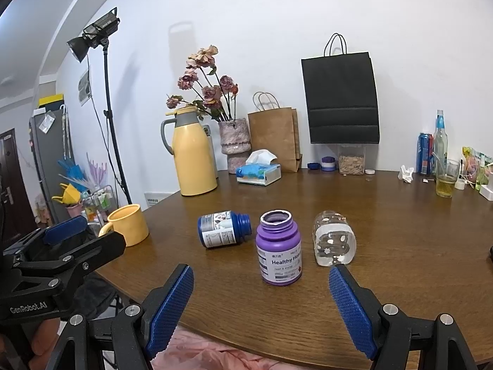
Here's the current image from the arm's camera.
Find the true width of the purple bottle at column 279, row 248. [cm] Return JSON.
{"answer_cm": 5.7}
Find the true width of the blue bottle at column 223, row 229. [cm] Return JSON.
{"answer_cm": 6.4}
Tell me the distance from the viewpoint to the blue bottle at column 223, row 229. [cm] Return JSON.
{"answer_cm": 37.8}
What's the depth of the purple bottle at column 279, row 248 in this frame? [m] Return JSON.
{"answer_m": 0.264}
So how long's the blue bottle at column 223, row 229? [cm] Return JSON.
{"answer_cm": 9.7}
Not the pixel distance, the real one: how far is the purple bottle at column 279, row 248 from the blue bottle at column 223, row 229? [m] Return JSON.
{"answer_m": 0.145}
